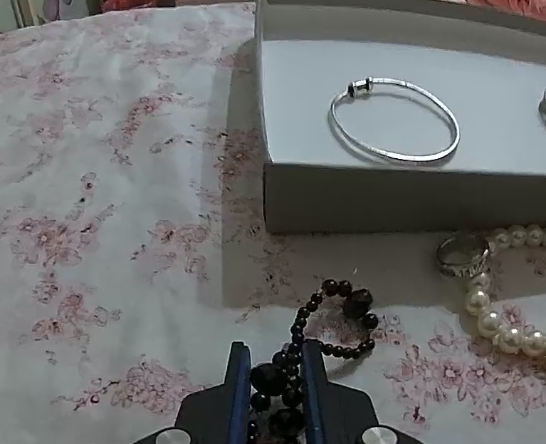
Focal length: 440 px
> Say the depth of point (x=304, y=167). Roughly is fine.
Approximately 14 cm.
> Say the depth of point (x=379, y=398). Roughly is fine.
Approximately 12 cm.
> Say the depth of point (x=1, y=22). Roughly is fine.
Approximately 110 cm.
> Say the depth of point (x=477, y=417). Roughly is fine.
Approximately 12 cm.
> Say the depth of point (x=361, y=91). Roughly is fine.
Approximately 24 cm.
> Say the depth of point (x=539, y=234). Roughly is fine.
Approximately 17 cm.
